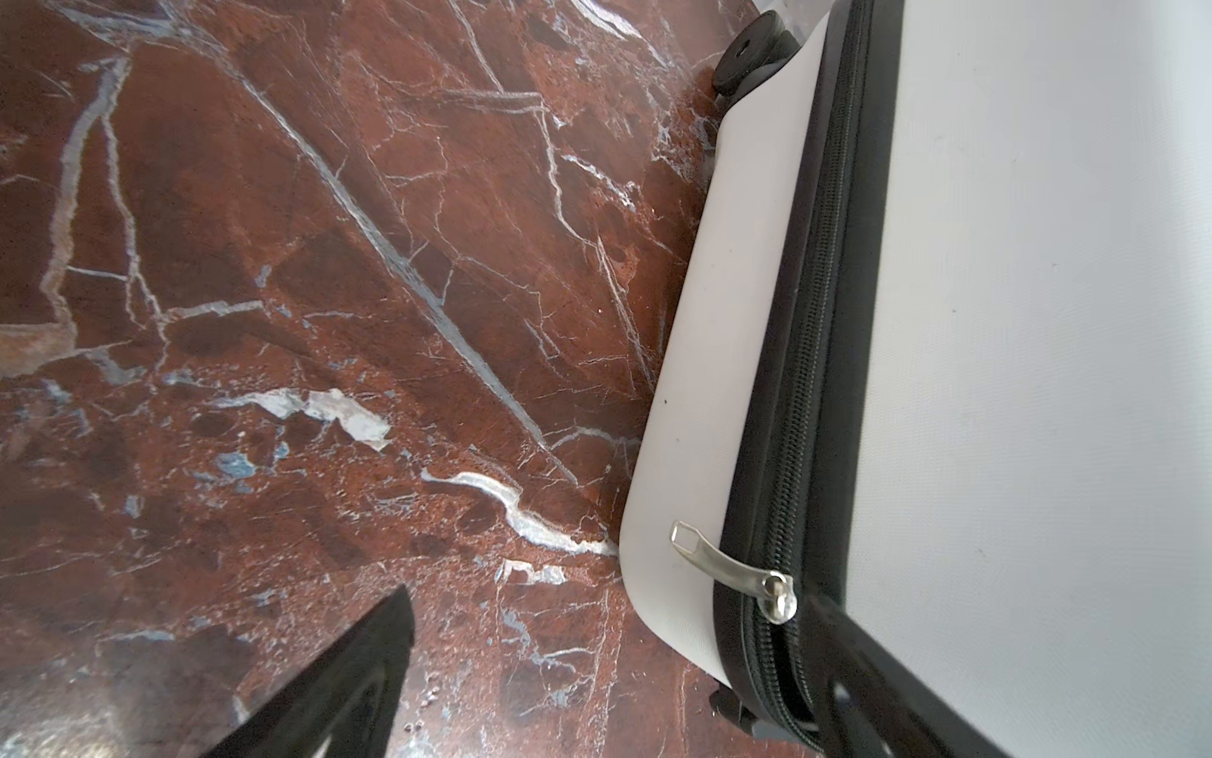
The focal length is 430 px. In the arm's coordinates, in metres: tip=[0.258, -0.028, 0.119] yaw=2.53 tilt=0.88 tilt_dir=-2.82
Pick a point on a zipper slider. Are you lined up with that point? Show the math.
Zipper slider: pixel (767, 585)
Spot straight below the gripper: (445, 549)
Error right in the image ≈ 0.049 m
Error up in the image ≈ 0.001 m
Image right, in the arm's axes = (cos(yaw), sin(yaw)) = (cos(2.53), sin(2.53)) = (-0.819, 0.574)
Image up, in the arm's axes = (-sin(yaw), cos(yaw)) = (-0.574, -0.819)
Move = error right × image right + error up × image up = 0.049 × (-0.819, 0.574) + 0.001 × (-0.574, -0.819) = (-0.041, 0.027) m
New position = tip + move = (0.258, -0.028) + (-0.041, 0.027) = (0.217, -0.001) m
Distance to move = √((-0.041)² + 0.027²) = 0.049 m
Lined up (within 0.02 m)? 0.049 ≥ 0.02, so no
